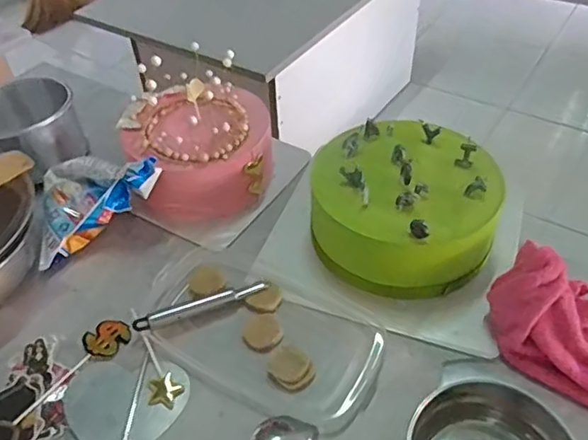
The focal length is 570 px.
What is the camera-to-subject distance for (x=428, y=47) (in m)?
1.939

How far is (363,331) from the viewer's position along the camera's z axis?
566 mm

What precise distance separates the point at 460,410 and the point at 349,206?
0.223 m

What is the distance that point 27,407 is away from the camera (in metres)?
0.521

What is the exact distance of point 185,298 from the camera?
589 millimetres

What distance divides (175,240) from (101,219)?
0.277 ft

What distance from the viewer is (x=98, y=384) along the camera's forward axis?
0.528m

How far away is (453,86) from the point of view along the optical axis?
1.782m

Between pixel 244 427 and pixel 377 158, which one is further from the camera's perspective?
pixel 377 158

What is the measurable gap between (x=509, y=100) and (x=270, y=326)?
4.692 ft

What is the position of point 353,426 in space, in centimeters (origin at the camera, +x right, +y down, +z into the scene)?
(5.2, 18.1, 49.6)

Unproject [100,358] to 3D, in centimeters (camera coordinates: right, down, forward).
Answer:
(-18.7, 13.4, 55.0)

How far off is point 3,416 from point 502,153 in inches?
55.10

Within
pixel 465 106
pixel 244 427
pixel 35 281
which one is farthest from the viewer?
pixel 465 106

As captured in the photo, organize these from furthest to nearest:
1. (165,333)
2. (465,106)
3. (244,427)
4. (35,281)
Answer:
1. (465,106)
2. (35,281)
3. (165,333)
4. (244,427)

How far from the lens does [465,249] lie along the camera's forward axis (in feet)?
1.763

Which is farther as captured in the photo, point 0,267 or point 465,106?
point 465,106

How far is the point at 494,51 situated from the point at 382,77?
1.874 ft

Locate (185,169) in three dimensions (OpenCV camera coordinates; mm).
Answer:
(-120, -56, 627)

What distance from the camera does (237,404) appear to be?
0.510 meters

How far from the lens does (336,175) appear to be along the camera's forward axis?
589 mm

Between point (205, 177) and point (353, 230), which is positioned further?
point (205, 177)

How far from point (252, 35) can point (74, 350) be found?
3.660 ft
